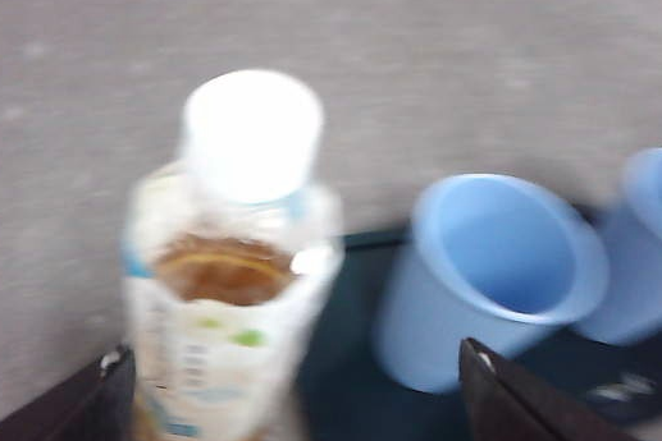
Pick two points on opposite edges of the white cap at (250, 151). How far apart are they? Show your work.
Actual size: about 3.3 cm
Opposite edges: (249, 202), (254, 70)
Apparent size = sqrt((254 - 249)^2 + (202 - 70)^2) = 132 px
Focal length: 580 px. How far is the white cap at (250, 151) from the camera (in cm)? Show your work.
Distance = focal length * actual size / apparent size = 580 * 3.3 / 132 = 14.5 cm
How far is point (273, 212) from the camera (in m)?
0.157
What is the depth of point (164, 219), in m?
0.161
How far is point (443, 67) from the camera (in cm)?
54.4
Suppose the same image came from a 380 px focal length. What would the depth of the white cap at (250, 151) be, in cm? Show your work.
Distance = focal length * actual size / apparent size = 380 * 3.3 / 132 = 9.5 cm
